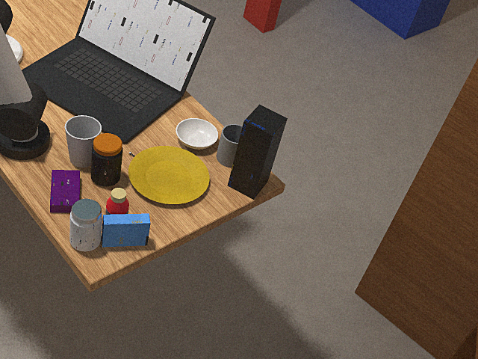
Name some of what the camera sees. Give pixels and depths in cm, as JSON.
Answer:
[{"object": "box", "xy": [256, 151], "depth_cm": 147.0}, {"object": "bowl", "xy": [196, 133], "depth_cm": 167.7}]

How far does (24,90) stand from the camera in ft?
4.688

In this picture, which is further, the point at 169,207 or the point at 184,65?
the point at 184,65

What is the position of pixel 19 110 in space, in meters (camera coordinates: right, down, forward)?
(-0.456, -0.143, 1.419)

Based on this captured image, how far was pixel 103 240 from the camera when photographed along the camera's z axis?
1.373 metres

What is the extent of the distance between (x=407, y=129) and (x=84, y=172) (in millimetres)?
1842

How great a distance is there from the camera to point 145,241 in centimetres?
140.3

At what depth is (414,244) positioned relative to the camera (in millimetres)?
2032

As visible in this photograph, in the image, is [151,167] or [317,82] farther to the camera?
[317,82]

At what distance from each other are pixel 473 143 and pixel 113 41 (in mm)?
969

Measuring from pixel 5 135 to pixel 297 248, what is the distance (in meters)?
1.217

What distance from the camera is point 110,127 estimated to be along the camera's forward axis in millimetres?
1623

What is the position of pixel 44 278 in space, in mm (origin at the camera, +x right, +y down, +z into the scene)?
(-603, 307, 2122)

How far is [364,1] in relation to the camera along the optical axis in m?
3.626

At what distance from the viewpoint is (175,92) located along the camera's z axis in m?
1.758

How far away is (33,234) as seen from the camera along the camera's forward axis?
223.0 centimetres

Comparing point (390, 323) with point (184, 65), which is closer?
point (184, 65)

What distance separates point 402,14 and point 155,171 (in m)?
2.319
